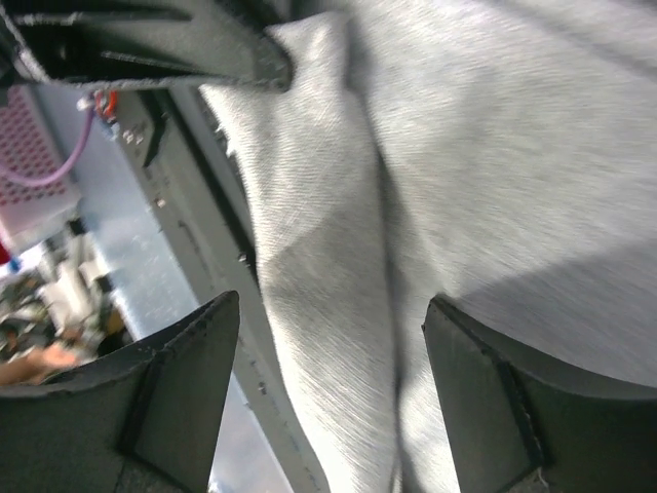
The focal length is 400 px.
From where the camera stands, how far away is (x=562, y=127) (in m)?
0.097

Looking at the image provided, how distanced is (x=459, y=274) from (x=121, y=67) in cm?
13.0

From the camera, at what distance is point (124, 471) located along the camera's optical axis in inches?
2.80

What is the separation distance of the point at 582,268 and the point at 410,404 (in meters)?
0.104

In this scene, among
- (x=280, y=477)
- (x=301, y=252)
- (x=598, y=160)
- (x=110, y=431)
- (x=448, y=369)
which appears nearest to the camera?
(x=110, y=431)

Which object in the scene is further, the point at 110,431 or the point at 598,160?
the point at 598,160

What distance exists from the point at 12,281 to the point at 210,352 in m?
2.415

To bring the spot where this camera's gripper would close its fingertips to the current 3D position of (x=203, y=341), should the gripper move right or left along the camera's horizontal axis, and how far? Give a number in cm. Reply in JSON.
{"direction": "left", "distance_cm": 3.4}

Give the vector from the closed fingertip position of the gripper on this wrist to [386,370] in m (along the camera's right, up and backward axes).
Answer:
(0.024, -0.029, -0.014)

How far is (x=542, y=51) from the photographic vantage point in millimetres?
94

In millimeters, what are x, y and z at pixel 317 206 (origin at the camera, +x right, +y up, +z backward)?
(-5, 15, -136)

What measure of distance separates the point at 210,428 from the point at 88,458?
0.059m

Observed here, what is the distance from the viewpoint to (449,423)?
11.9cm

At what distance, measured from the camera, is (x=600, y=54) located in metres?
0.087

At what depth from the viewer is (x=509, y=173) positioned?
11.0 cm

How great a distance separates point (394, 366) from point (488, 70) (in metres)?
0.125

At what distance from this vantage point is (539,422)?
0.066 meters

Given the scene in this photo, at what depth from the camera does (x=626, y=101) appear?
3.39 inches

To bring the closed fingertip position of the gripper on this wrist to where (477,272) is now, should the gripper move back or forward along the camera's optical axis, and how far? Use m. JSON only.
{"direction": "back", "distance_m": 0.019}

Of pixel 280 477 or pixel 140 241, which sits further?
pixel 140 241

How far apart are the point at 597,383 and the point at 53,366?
0.959m

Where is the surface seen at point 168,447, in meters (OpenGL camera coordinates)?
(-0.036, -0.044, -0.089)

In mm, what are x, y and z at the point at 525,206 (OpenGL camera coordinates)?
(53, 12, -111)

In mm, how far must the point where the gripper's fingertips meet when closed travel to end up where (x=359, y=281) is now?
15

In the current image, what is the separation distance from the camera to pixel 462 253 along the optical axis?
13.2 cm

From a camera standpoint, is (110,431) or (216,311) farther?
(216,311)

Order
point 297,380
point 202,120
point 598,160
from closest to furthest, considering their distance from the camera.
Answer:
point 598,160 → point 297,380 → point 202,120
